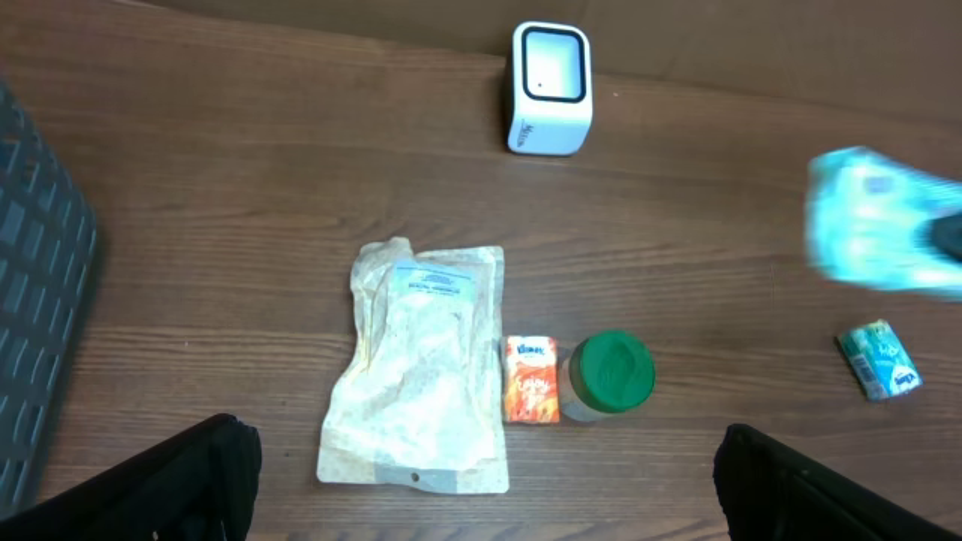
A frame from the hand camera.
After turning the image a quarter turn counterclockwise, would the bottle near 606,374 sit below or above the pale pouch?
above
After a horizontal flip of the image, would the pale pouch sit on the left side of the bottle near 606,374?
no
